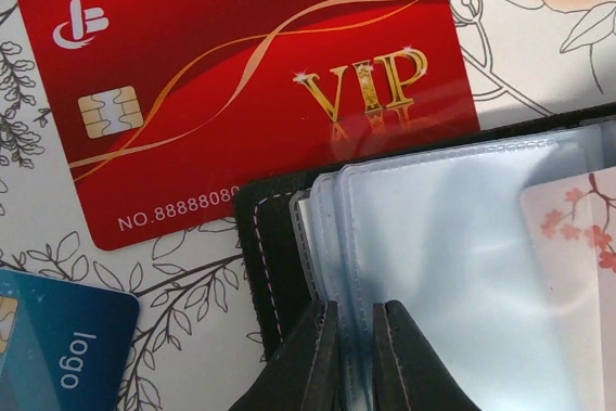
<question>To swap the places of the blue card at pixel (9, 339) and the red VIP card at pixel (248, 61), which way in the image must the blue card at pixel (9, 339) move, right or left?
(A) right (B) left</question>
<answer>A</answer>
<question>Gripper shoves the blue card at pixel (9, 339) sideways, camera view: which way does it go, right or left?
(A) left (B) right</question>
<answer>A</answer>
